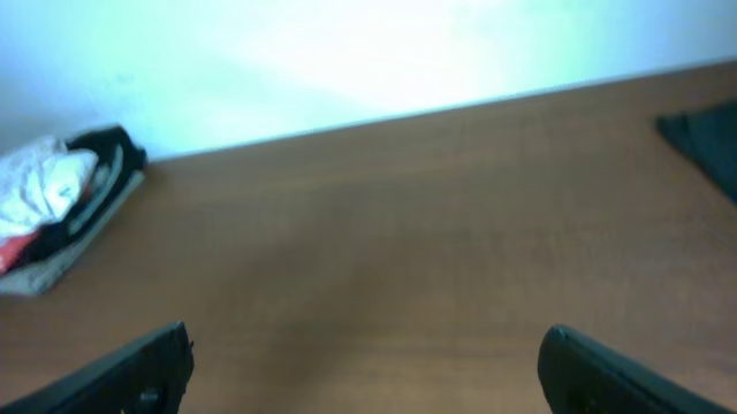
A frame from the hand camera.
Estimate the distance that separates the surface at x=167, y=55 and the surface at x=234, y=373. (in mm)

502 millimeters

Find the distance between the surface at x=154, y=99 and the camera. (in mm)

665 millimeters

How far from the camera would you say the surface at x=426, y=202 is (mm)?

500 millimeters

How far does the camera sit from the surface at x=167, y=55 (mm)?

601 millimeters

